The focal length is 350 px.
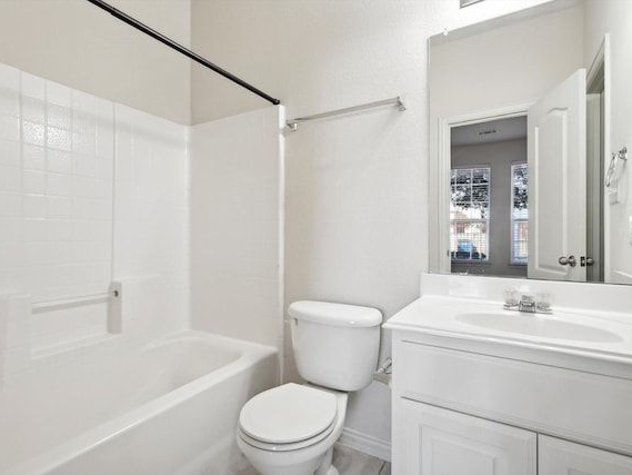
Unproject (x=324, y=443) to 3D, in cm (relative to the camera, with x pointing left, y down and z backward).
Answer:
(-3, 73, -124)

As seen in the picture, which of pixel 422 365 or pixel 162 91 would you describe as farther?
pixel 162 91

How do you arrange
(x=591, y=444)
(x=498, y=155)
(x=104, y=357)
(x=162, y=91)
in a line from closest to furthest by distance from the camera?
1. (x=591, y=444)
2. (x=498, y=155)
3. (x=104, y=357)
4. (x=162, y=91)

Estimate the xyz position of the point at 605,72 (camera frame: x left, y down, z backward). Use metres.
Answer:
(-1.03, -0.59, -1.27)

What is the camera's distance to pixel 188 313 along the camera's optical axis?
2.30m

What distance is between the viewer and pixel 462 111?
4.94 feet

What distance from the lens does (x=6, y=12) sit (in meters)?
1.50

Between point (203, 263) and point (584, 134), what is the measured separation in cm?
203

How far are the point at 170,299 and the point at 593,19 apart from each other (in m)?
2.43

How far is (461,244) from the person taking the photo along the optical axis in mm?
1523

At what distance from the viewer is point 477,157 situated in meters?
1.49

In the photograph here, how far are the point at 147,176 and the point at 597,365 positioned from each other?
2166 mm

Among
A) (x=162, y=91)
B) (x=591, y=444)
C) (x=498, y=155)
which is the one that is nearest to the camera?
(x=591, y=444)

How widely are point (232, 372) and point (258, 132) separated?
4.28 ft

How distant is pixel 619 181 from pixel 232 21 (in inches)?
85.4

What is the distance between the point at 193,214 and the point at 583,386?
2.11 m

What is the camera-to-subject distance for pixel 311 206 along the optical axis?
188 centimetres

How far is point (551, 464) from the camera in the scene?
0.92 meters

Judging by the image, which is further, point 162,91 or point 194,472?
point 162,91

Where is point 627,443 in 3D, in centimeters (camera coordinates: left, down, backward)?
(-74, 49, -85)

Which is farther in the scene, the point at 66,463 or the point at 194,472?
the point at 194,472

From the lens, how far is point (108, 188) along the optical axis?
72.7 inches

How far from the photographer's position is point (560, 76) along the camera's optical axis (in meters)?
1.33
